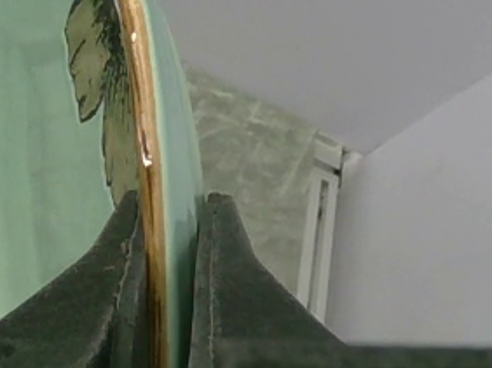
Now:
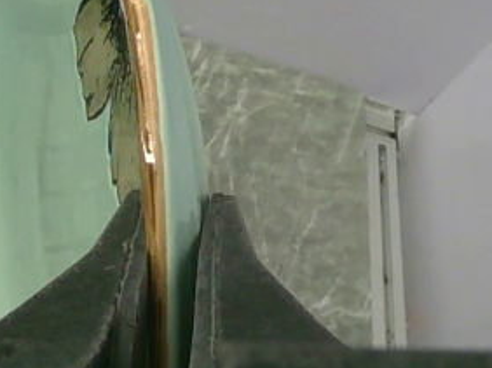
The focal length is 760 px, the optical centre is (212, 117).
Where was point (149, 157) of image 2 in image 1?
moved
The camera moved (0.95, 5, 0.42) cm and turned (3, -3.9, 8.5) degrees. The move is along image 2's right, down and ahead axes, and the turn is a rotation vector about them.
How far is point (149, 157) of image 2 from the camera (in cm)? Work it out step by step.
Match in image 1: it moved, so can't triangulate
Depth by eye ≈ 11.6 cm
